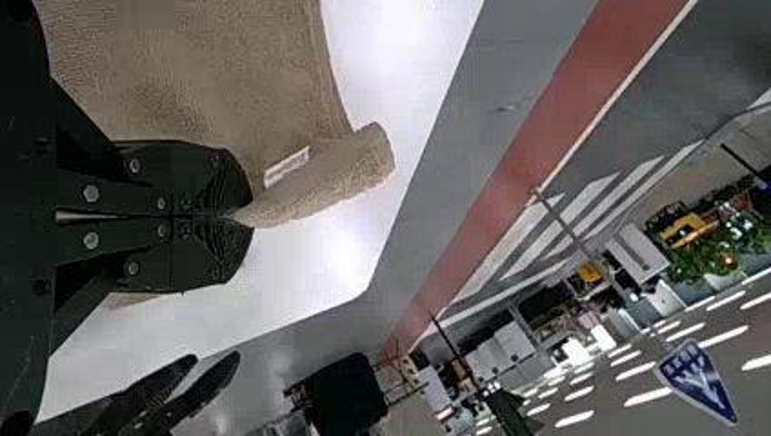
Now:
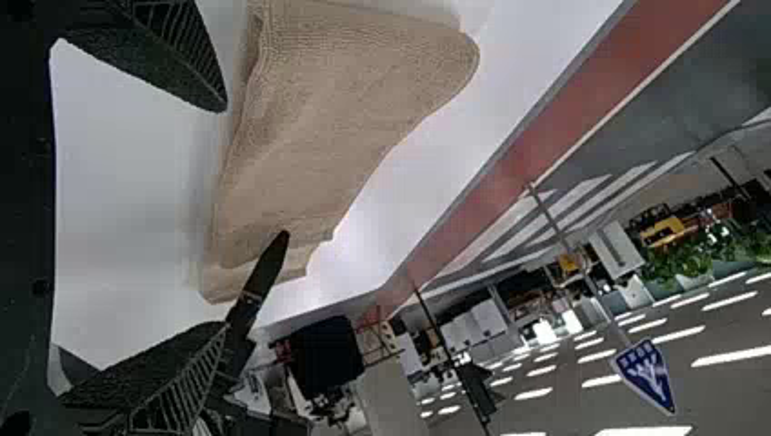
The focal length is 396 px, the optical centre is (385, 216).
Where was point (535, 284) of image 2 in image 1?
[557, 300]
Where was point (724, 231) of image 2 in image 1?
[747, 224]
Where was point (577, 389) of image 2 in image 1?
[620, 410]
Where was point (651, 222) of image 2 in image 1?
[669, 221]
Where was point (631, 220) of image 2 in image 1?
[648, 222]
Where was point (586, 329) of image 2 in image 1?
[619, 344]
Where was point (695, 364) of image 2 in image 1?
[746, 367]
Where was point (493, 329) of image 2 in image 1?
[521, 353]
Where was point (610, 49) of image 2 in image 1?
[597, 31]
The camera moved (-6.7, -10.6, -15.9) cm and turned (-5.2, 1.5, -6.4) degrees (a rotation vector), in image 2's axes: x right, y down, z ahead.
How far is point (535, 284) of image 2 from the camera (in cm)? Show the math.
Same point in image 1: (557, 300)
Lens distortion: small
With the camera's turn undone = (557, 300) rotated by (5.2, -1.5, 6.4) degrees = (534, 280)
Shift in y = 280 − 284 = -4 px, too small to triangulate
Depth by eye ≈ 924.9 cm
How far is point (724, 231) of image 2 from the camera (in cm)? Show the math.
Same point in image 1: (747, 224)
Lens distortion: small
With the camera's turn undone = (747, 224) rotated by (5.2, -1.5, 6.4) degrees = (727, 227)
Shift in y = 227 − 231 = -4 px, too small to triangulate
Depth by eye ≈ 1052.4 cm
